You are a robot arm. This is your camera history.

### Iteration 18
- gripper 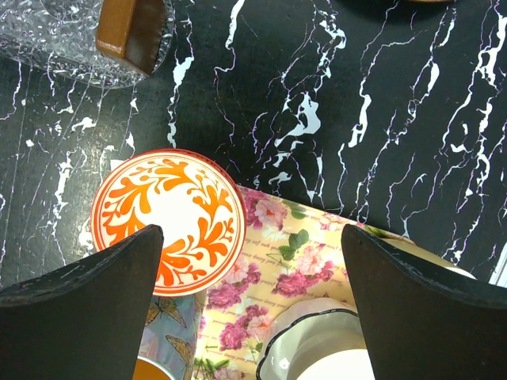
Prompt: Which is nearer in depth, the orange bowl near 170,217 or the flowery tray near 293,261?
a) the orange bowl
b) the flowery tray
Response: a)

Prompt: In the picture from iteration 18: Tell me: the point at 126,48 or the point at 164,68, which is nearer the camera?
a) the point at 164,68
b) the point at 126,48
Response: b)

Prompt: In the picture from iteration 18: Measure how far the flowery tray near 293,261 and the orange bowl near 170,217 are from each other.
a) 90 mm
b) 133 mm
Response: b)


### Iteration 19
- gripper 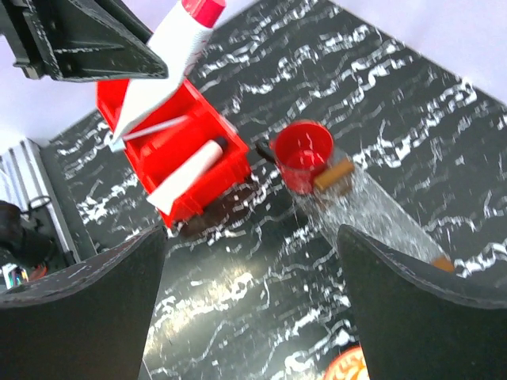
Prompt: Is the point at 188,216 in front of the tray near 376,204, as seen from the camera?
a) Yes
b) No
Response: b)

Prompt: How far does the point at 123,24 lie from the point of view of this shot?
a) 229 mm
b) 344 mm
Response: a)

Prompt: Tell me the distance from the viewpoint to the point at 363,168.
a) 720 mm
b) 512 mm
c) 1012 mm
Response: b)

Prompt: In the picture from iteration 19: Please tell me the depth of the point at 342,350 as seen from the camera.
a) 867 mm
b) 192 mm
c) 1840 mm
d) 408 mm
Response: d)

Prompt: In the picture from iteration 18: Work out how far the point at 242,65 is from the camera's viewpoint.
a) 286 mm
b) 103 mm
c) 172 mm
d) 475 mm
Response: a)

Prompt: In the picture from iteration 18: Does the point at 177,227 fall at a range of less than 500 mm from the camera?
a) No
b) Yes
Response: b)

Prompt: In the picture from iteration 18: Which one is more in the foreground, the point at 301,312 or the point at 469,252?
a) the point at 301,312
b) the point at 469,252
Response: a)

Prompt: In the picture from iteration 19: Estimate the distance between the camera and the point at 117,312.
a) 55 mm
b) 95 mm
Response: b)

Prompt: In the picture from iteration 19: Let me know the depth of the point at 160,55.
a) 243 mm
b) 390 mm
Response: a)

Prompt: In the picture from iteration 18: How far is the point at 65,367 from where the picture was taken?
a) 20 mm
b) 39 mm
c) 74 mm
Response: c)

